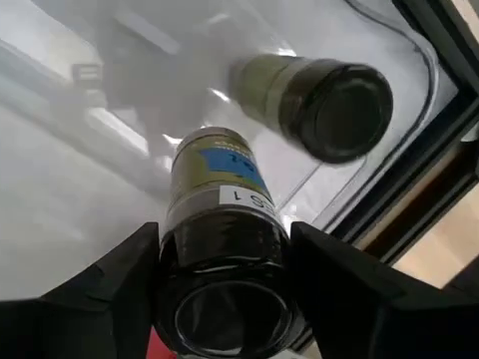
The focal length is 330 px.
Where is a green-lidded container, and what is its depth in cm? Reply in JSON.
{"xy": [319, 100], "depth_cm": 14.3}
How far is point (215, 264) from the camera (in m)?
0.08
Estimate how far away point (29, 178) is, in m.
0.23
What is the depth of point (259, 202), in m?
0.11
